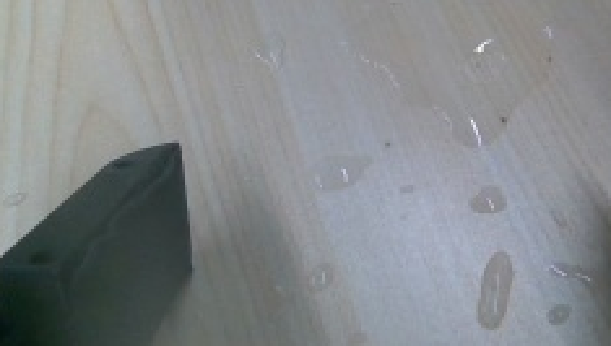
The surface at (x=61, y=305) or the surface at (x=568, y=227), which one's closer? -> surface at (x=61, y=305)
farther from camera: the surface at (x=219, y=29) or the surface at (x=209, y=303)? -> surface at (x=219, y=29)
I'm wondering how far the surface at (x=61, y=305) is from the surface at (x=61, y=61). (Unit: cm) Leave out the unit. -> 8.8
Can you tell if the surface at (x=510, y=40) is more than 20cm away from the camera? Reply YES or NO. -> NO
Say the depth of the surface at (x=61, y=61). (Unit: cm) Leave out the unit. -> 13.0
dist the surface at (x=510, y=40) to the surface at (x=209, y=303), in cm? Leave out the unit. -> 8.4
